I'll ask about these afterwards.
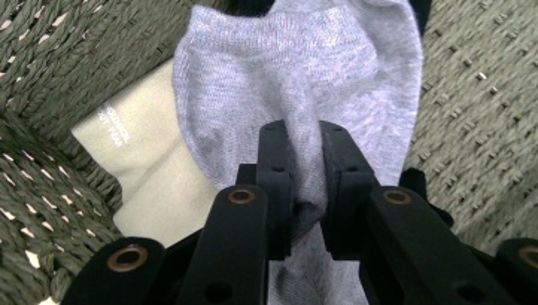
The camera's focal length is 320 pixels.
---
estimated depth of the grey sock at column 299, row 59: 0.113 m.
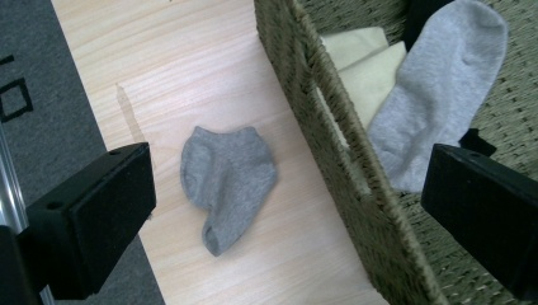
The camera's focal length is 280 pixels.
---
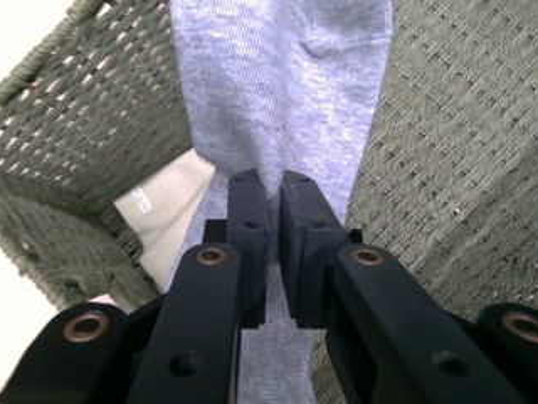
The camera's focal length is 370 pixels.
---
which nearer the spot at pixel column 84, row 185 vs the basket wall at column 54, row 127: The basket wall at column 54, row 127.
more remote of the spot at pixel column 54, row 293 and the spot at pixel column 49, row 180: The spot at pixel column 49, row 180.
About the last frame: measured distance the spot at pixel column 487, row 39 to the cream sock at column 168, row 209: 0.256 m.
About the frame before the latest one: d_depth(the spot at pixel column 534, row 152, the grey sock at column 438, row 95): 0.047 m.
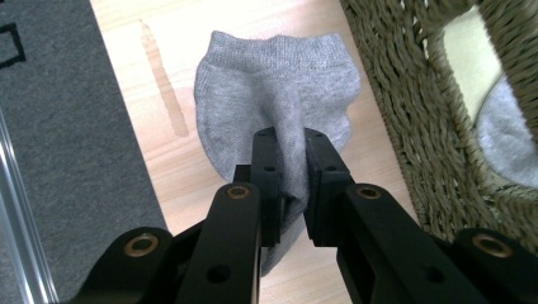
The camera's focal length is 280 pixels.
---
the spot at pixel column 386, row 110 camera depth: 0.188 m.
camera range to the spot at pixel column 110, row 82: 0.832 m.
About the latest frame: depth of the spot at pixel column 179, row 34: 0.197 m.
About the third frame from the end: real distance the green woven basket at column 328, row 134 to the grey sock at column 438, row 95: 0.087 m.
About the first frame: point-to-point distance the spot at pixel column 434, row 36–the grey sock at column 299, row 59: 0.094 m.
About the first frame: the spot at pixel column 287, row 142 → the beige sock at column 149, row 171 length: 0.076 m.
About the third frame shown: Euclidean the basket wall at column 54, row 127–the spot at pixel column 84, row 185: 0.073 m.
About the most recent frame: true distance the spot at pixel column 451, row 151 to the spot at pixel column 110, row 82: 0.924 m.
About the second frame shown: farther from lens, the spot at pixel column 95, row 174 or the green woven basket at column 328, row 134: The green woven basket at column 328, row 134.
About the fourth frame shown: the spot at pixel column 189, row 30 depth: 0.197 m.
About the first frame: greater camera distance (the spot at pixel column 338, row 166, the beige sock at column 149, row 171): The beige sock at column 149, row 171.
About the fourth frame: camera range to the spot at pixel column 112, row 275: 0.052 m.
